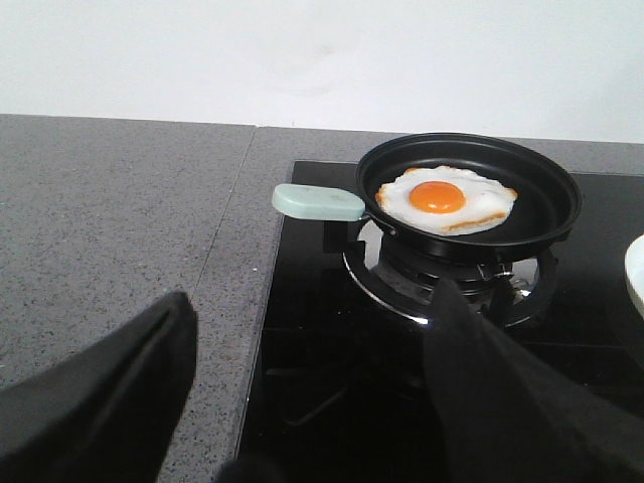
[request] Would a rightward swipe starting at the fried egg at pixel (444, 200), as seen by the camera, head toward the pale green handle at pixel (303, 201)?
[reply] no
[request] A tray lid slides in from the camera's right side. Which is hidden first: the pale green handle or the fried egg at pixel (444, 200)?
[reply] the fried egg
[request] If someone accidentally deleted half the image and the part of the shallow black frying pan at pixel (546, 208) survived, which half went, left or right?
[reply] left
